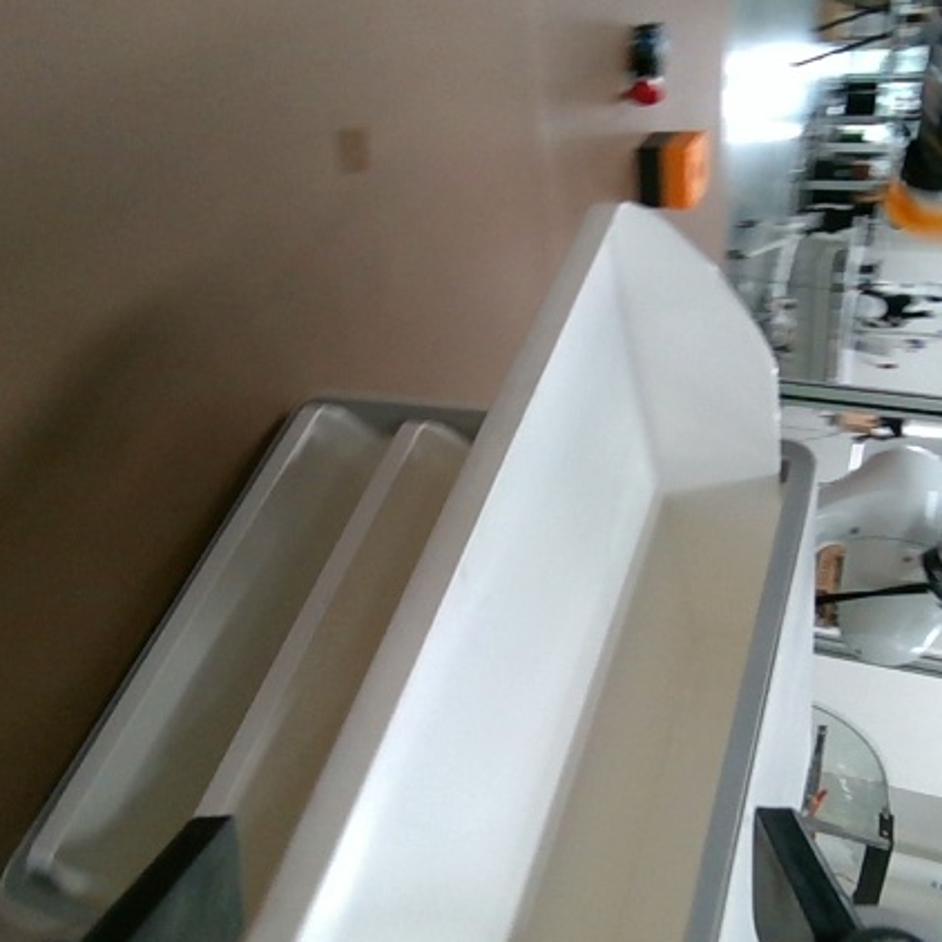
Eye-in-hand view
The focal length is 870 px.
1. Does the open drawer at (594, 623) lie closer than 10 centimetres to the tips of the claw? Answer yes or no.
no
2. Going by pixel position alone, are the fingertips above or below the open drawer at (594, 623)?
below
